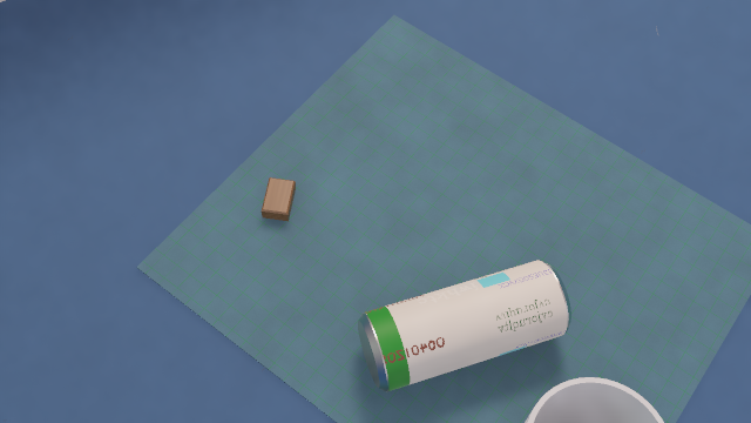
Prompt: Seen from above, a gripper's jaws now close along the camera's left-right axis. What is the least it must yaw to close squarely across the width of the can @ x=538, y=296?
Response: Roughly 68 degrees

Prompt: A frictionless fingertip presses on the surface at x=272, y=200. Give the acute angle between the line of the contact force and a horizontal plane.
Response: Roughly 90 degrees

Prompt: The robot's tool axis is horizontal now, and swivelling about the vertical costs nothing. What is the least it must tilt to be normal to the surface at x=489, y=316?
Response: Roughly 70 degrees

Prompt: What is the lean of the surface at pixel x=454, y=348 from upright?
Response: Roughly 42 degrees

